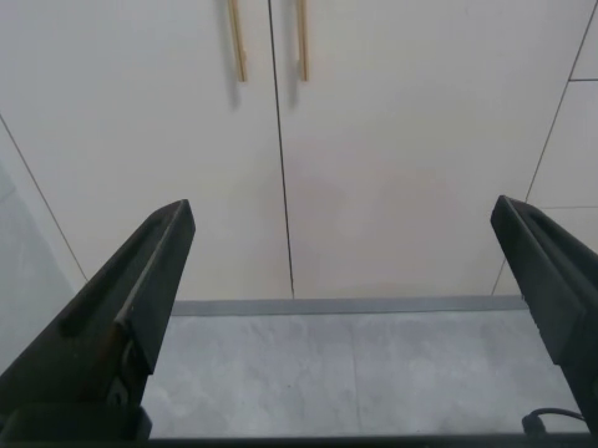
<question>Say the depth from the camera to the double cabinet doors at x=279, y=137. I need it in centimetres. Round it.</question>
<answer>About 58 cm from the camera.</answer>
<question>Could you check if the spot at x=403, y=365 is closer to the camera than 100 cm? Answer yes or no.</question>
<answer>yes</answer>
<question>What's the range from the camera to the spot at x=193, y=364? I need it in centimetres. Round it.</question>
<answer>Somewhere near 83 cm.</answer>
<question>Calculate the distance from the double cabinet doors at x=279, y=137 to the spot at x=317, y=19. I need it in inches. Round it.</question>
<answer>Estimated: 6 in.</answer>
